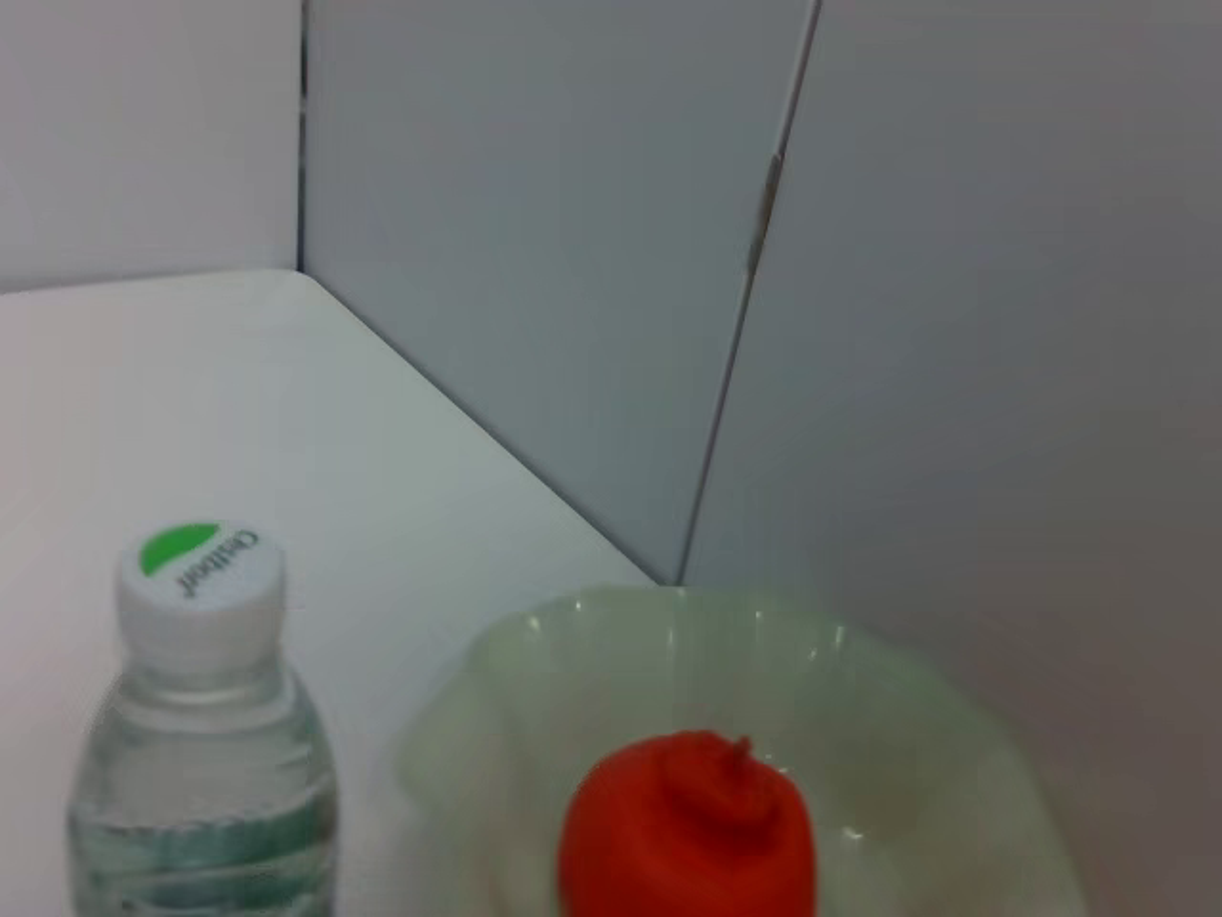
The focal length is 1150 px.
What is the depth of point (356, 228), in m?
0.73
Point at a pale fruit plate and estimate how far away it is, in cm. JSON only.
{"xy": [927, 807], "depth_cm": 41.3}
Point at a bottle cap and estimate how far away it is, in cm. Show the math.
Pixel: (201, 583)
Opposite edges: (201, 522), (201, 673)
Size in pixels = 673 - 522 = 151 px
Real size: about 3.1 cm
Distance from the camera = focal length * real size / size in pixels = 1150 * 3.1 / 151 = 23.6 cm
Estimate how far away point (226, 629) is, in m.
0.23
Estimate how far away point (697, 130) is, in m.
0.47
